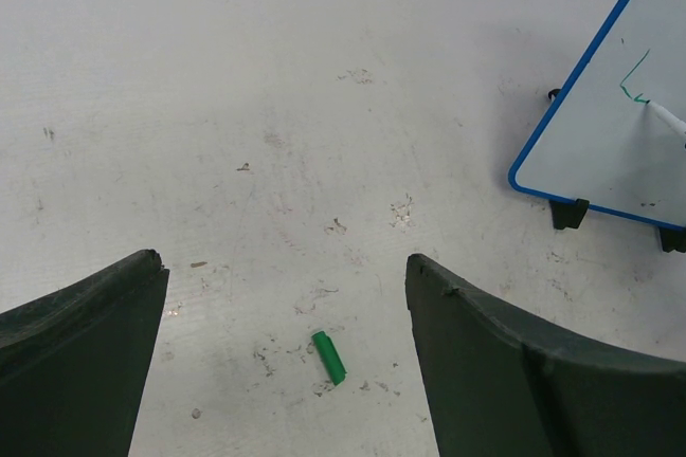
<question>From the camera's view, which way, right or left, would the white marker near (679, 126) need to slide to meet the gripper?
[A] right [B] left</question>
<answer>[B] left</answer>
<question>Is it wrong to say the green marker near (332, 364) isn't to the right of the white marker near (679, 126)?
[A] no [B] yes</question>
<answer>[A] no</answer>
